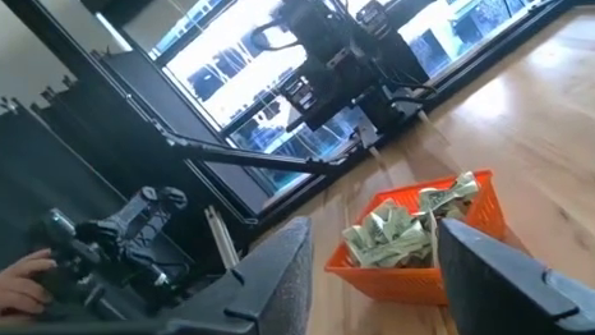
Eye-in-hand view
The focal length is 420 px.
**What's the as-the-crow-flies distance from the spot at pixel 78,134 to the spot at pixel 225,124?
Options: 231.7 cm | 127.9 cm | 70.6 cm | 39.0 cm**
127.9 cm

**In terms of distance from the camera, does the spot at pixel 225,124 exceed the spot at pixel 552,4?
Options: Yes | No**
Yes

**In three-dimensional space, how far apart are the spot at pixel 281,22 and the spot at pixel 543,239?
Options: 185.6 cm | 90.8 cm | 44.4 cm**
44.4 cm

